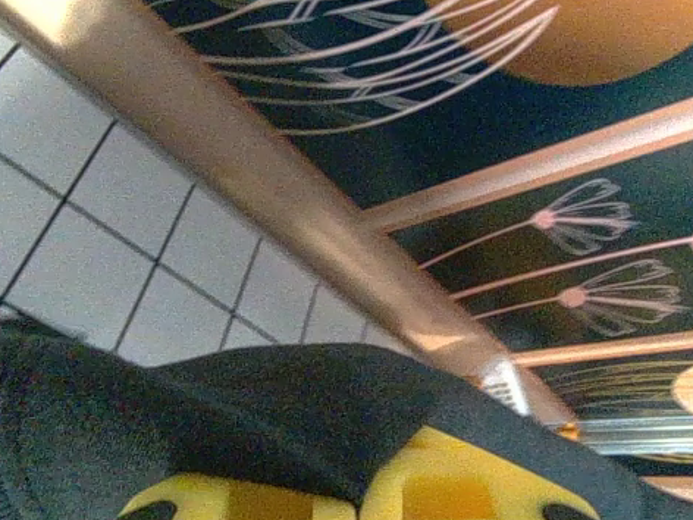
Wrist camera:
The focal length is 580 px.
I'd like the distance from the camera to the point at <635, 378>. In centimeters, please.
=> around 81.2 cm
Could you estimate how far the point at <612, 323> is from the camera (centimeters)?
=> around 70.8 cm
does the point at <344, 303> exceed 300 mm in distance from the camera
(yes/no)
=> yes
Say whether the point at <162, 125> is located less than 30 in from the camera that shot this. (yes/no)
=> yes
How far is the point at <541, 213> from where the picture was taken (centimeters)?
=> around 56.9 cm
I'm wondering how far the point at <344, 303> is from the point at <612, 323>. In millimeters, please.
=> around 329 mm
